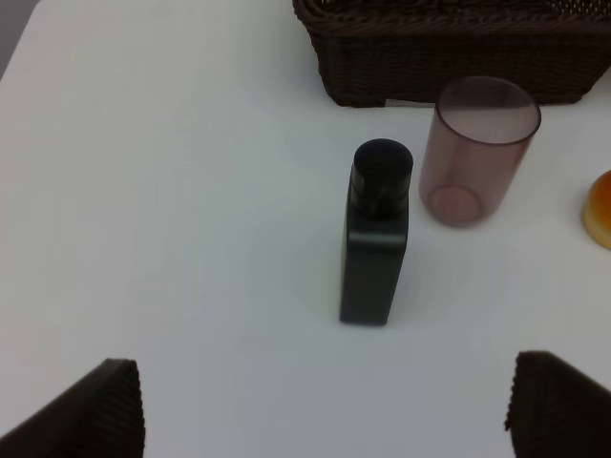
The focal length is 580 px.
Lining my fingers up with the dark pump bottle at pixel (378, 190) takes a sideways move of 3.3 centimeters to the right.
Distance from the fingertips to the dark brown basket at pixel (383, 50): 36.7 centimeters.
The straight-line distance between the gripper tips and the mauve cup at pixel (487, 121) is 31.9 centimeters.
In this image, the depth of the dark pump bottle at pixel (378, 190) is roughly 29.8 centimeters.
